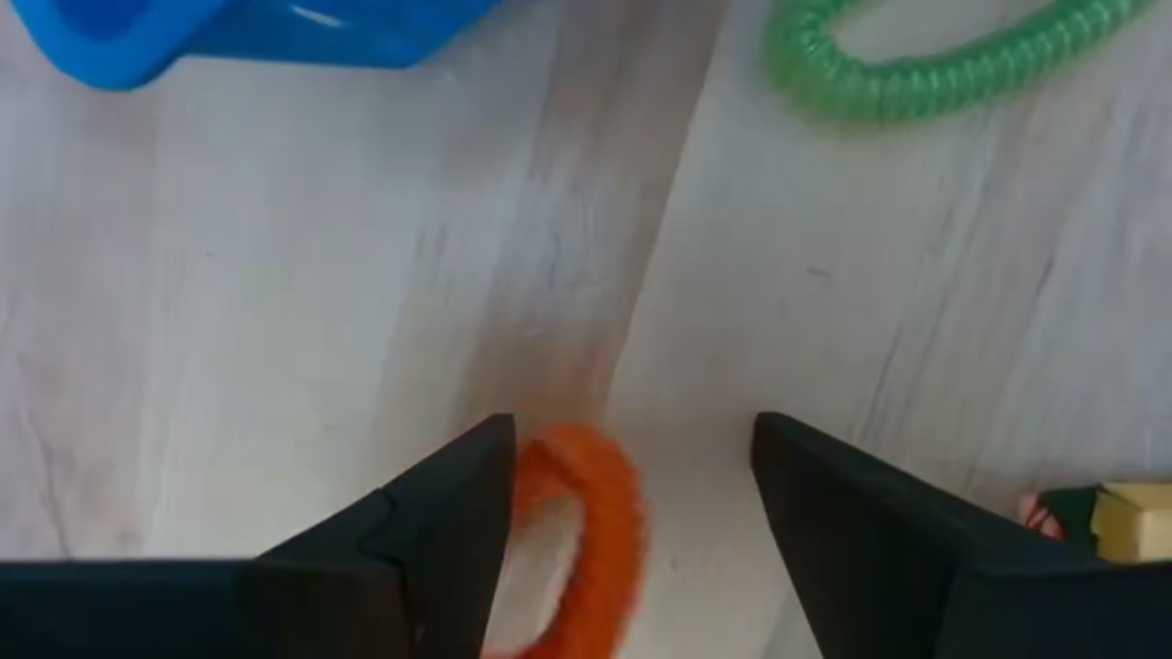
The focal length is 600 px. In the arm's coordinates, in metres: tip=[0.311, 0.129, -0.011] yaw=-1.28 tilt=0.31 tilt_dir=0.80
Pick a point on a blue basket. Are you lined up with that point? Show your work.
Blue basket: at (392, 35)
Where the gripper would land: (644, 438)
Gap right in the picture ≈ -0.039 m
Gap up in the picture ≈ 0.068 m
Picture right, in the arm's axes = (cos(yaw), sin(yaw)) = (cos(-1.28), sin(-1.28)) = (0.287, -0.958)
Picture up, in the arm's axes = (-sin(yaw), cos(yaw)) = (0.958, 0.287)
Move = gap right × picture right + gap up × picture up = -0.039 × (0.287, -0.958) + 0.068 × (0.958, 0.287) = (0.054, 0.057) m
New position = tip + move = (0.311, 0.129) + (0.054, 0.057) = (0.365, 0.186) m
Length of the move = √(0.054² + 0.057²) = 0.079 m
Lined up (within 0.02 m)? 0.079 ≥ 0.02, so no
